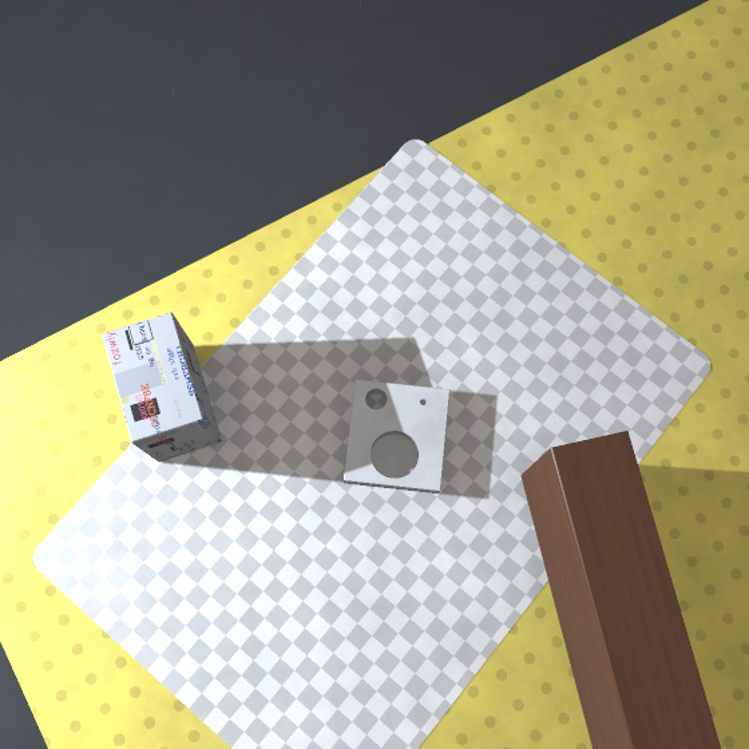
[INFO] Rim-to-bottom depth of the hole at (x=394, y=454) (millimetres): 14
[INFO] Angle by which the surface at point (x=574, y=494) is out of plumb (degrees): 90
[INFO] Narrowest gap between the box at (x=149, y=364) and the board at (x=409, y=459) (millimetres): 95
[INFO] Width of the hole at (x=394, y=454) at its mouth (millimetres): 35
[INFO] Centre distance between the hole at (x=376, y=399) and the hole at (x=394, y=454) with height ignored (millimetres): 44
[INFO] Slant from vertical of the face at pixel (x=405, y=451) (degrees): 89
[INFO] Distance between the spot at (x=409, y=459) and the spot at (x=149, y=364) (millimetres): 203
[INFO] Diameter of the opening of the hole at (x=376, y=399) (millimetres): 16
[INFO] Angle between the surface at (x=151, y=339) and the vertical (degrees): 90
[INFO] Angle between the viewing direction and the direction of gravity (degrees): 14
